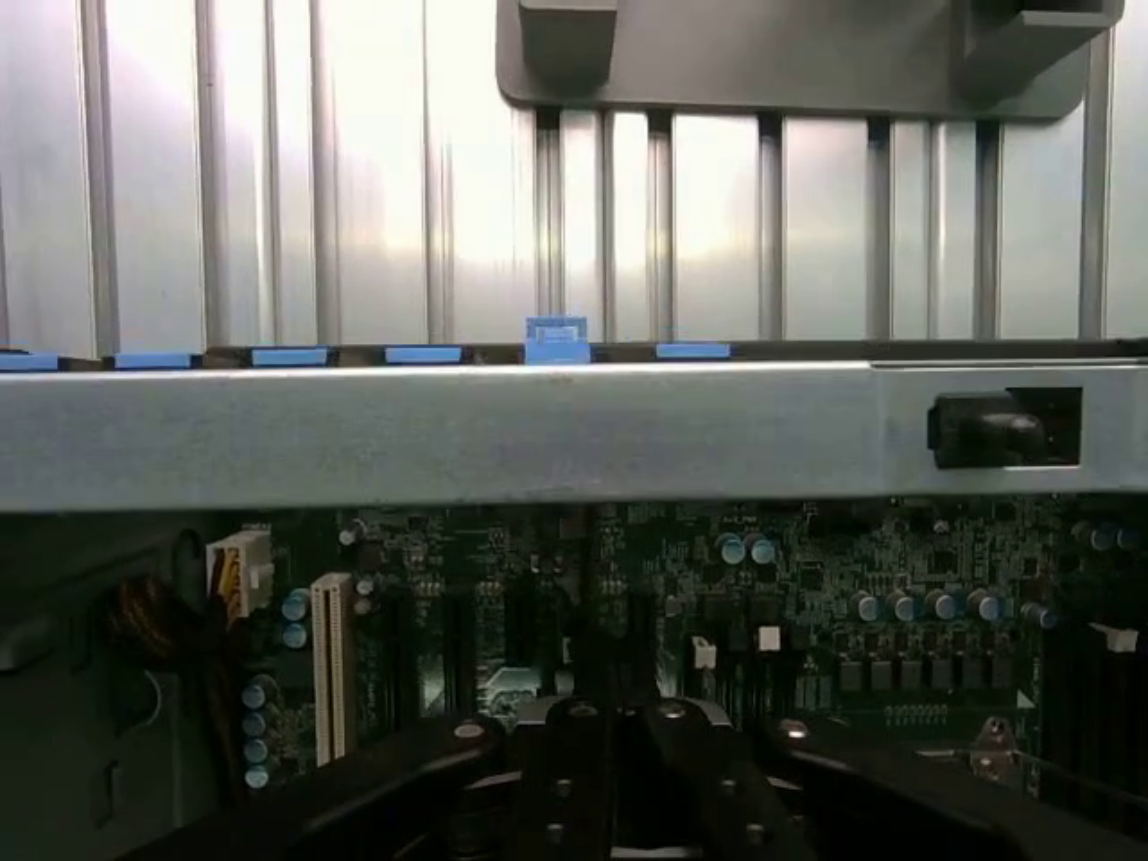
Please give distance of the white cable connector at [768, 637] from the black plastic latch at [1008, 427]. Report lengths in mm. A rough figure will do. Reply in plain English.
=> Straight-line distance, the white cable connector at [768, 637] to the black plastic latch at [1008, 427]: 152 mm.
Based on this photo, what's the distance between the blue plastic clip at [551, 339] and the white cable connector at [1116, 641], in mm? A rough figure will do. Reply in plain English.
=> The direct distance between the blue plastic clip at [551, 339] and the white cable connector at [1116, 641] works out to 220 mm.
